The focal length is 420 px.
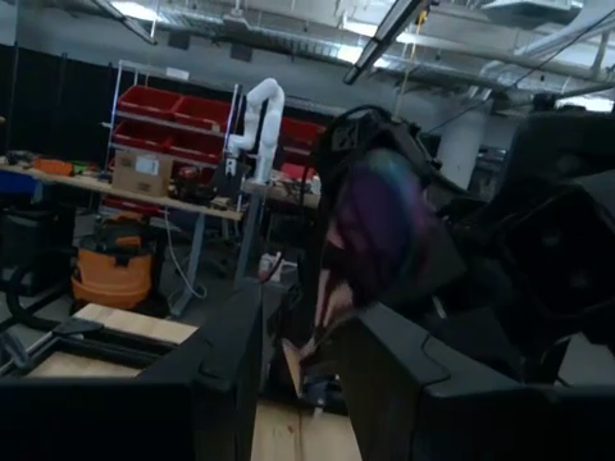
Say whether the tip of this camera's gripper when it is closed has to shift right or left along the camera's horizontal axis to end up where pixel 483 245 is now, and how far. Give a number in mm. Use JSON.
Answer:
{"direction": "right", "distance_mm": 79}

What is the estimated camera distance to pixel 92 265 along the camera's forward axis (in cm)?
235.1

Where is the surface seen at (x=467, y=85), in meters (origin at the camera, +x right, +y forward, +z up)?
(1.848, 5.022, 1.698)

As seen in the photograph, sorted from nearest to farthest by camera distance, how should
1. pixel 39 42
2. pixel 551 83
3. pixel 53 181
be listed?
pixel 53 181 → pixel 39 42 → pixel 551 83

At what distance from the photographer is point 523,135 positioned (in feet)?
0.798

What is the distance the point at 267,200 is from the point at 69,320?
2065 mm

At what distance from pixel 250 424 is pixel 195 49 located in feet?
17.837

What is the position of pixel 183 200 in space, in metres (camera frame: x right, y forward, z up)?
(-0.802, 2.628, 0.195)

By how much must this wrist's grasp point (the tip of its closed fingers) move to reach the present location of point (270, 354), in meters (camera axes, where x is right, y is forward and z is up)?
(-0.059, 0.543, -0.176)

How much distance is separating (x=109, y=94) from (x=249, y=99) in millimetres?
2320

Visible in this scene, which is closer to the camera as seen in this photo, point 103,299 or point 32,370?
point 32,370

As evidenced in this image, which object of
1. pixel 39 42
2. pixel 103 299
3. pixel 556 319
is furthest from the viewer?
pixel 39 42

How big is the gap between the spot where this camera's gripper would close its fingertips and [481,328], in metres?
0.089

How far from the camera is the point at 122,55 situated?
14.928ft

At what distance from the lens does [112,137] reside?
381.0cm

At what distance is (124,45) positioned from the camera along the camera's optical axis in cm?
456.8

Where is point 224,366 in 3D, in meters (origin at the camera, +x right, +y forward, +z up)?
(-0.012, 0.061, -0.021)

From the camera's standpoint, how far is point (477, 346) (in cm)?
16.4

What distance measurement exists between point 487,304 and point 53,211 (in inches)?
117.31

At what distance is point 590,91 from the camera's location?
4.636 m

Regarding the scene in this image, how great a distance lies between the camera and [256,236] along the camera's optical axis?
289.2 centimetres

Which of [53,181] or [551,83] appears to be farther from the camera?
[551,83]

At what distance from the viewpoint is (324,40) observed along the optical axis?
15.503 feet

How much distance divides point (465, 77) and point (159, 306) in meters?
4.229

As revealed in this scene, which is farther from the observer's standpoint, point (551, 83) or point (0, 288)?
point (551, 83)

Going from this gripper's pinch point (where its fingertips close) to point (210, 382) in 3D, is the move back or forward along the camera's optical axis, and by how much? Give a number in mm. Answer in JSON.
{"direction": "back", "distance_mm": 54}

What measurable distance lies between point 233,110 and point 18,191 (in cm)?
190.6
